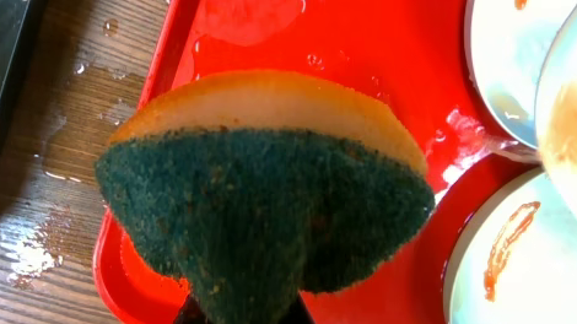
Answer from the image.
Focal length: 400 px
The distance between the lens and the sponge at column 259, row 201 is 0.067 metres.
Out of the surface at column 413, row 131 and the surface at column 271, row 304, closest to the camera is the surface at column 271, row 304.
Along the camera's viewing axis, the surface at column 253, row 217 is 0.067 metres out.
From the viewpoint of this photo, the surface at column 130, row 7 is 0.200 metres away.
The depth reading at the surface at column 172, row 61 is 0.207 metres.
